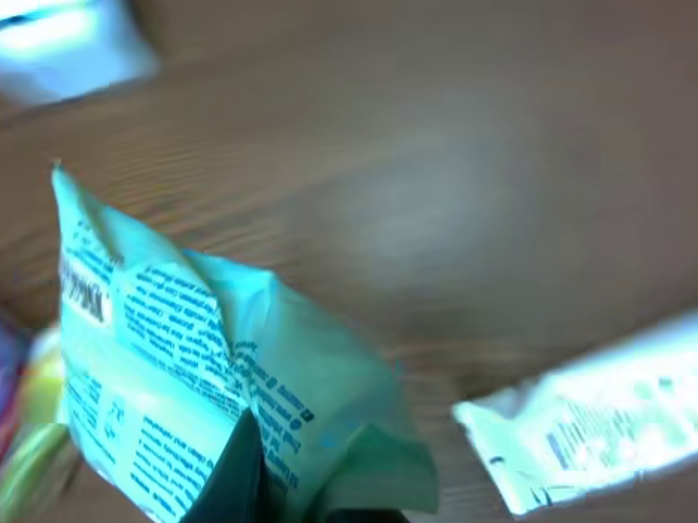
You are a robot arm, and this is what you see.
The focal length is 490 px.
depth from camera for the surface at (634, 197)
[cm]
29.7 cm

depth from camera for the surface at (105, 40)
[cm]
30.3 cm

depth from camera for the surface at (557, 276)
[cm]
30.0 cm

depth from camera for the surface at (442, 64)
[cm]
31.4 cm

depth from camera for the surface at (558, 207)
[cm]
30.2 cm

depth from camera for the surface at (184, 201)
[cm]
33.1 cm

